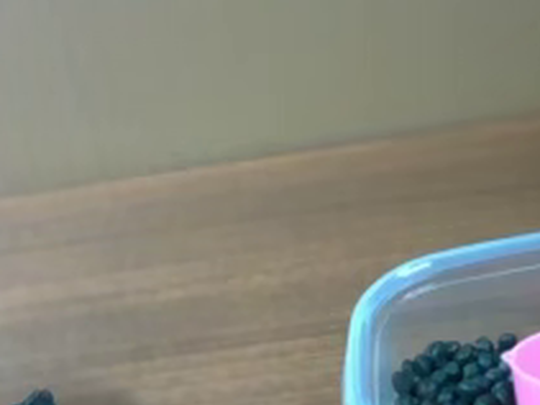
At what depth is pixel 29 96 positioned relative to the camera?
65.4 centimetres

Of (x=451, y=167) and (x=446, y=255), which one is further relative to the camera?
(x=451, y=167)

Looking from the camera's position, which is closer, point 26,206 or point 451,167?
point 451,167

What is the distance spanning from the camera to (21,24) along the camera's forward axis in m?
0.628

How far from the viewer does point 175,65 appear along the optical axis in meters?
0.628

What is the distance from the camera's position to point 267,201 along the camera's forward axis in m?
0.581

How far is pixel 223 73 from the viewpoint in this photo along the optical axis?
2.057 feet

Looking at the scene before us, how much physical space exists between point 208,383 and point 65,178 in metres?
0.304

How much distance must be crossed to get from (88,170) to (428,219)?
0.288 m

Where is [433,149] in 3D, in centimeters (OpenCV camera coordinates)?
(11.9, -3.8, 59.3)

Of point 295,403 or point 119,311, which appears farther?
point 119,311

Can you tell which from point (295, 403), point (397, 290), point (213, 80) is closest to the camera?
point (397, 290)

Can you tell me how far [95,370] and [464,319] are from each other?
208 mm

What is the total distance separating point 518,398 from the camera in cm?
28.4

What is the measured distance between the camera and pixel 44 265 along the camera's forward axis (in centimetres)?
57.8

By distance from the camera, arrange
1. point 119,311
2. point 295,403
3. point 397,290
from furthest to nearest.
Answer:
point 119,311, point 295,403, point 397,290

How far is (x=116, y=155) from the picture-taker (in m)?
0.669

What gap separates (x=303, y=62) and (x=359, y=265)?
19.2 centimetres

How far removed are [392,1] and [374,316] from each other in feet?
1.081

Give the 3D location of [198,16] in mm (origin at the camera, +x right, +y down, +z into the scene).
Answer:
(-47, -132, 608)

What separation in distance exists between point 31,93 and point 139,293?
8.36 inches

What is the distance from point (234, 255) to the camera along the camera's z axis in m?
0.528

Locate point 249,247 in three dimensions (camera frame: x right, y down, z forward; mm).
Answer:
(-9, 27, 533)
